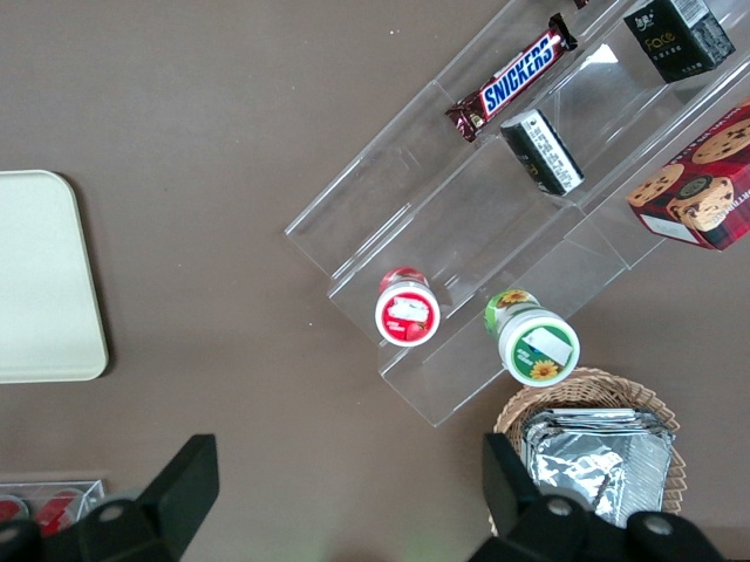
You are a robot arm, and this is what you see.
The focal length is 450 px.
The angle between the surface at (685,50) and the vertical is 10°.
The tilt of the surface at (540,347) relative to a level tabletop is 2°.
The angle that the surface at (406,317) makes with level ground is 2°.
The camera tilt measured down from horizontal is 76°.
